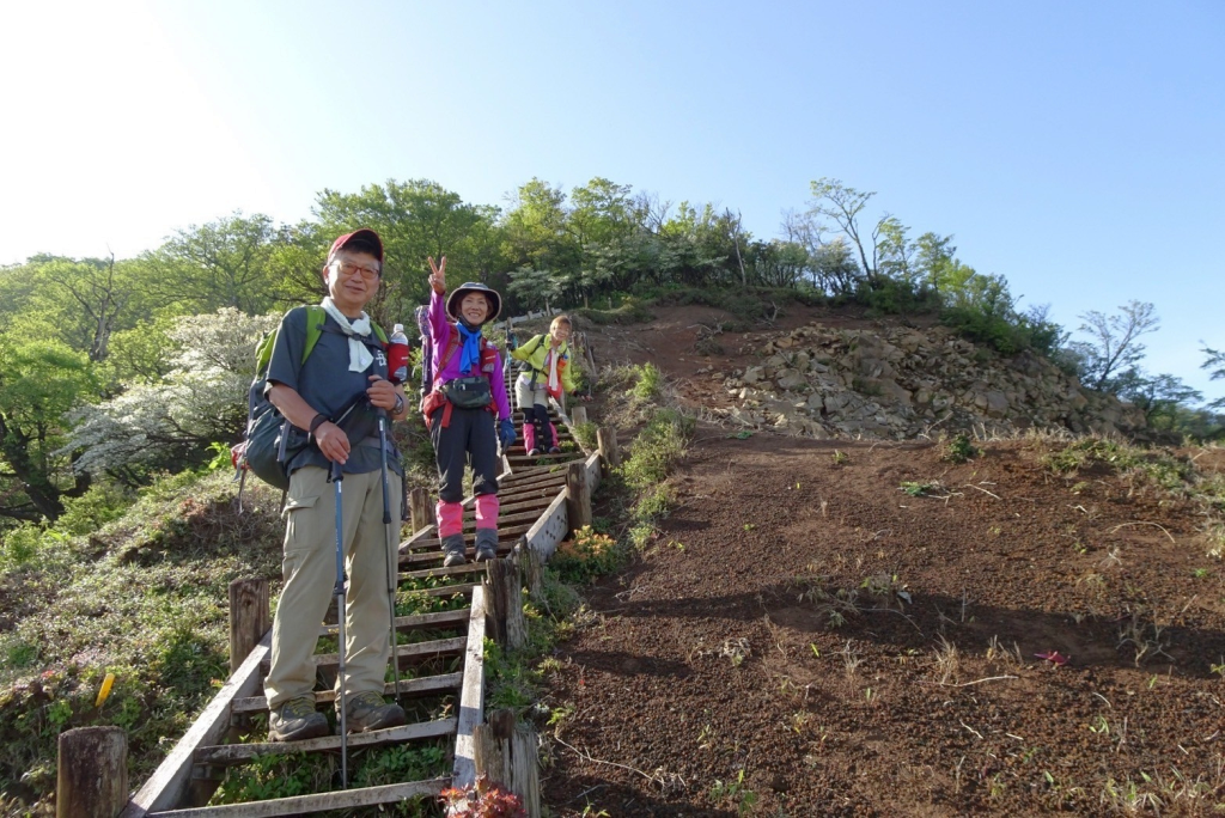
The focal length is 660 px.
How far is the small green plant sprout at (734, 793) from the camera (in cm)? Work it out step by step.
Opposite edges: (709, 795), (758, 795)
Actual size ≈ 22.7 cm
Size in pixels = 758 - 709 = 49 px
Distance = focal length · actual size / size in pixels = 660 · 22.7 / 49 = 305.8 cm
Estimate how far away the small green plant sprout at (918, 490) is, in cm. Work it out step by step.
Opposite edges: (899, 487), (938, 489)
Actual size ≈ 36.9 cm
Size in pixels = √((938 - 899)² + (489 - 487)²) = 39 px
Distance = focal length · actual size / size in pixels = 660 · 36.9 / 39 = 624.5 cm
